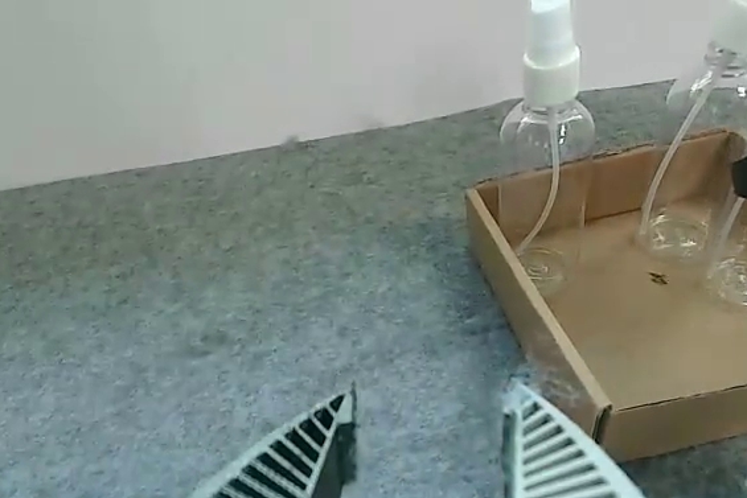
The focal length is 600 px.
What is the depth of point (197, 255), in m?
0.38
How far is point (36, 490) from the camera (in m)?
0.27
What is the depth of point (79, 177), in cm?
46.7
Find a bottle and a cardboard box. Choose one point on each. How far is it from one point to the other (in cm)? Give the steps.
Bottle: pixel (548, 132), depth: about 25.5 cm
Cardboard box: pixel (668, 369), depth: about 26.7 cm
Difference across the image: about 11.7 cm
Depth difference = 26.7 - 25.5 = 1.2 cm
Distance = sqrt(difference across the image^2 + depth difference^2) = sqrt(11.7^2 + 1.2^2) = 11.8 cm
